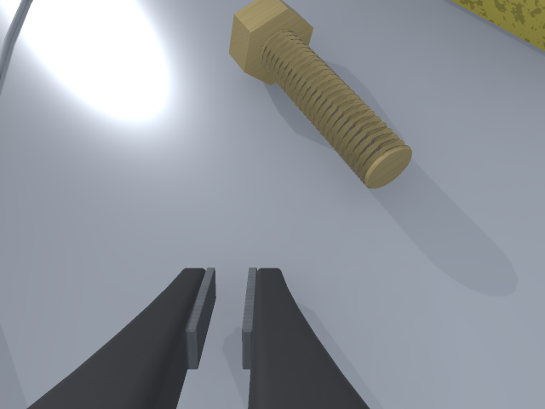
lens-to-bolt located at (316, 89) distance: 12.3 cm
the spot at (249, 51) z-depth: 13.9 cm
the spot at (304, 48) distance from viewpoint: 13.3 cm
